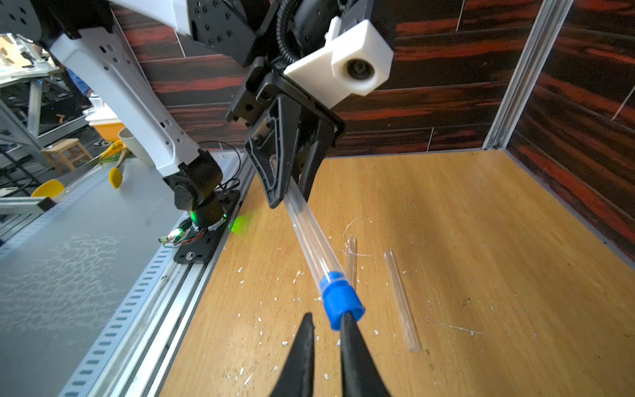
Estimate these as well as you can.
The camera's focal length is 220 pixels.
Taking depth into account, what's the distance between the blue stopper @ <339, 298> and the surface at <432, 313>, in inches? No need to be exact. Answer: 12 in
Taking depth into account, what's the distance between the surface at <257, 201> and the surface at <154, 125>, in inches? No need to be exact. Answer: 10 in
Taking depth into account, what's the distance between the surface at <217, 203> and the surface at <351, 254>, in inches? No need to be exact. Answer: 12 in
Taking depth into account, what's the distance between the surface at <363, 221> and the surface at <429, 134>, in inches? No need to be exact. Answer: 16 in
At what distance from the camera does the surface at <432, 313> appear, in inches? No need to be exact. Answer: Close to 13 in.
